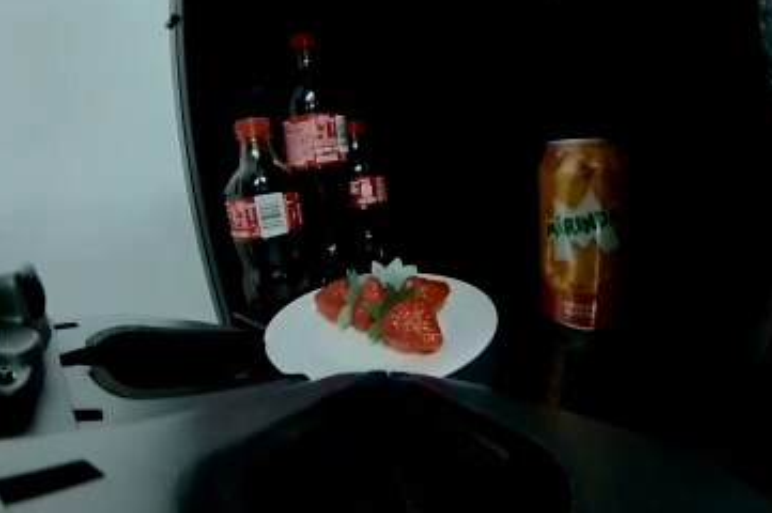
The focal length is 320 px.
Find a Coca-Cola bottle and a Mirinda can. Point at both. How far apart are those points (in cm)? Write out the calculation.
Coca-Cola bottle: pixel (264, 210), depth ≈ 22.8 cm
Mirinda can: pixel (582, 172), depth ≈ 15.2 cm
Offset across the image ≈ 19.3 cm
Depth offset = 22.8 - 15.2 = 7.6 cm
Distance = sqrt(offset across the image^2 + depth offset^2) = sqrt(19.3^2 + 7.6^2) = 20.7 cm
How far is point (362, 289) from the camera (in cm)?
20.5
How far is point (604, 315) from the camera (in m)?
0.161
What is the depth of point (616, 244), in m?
0.150
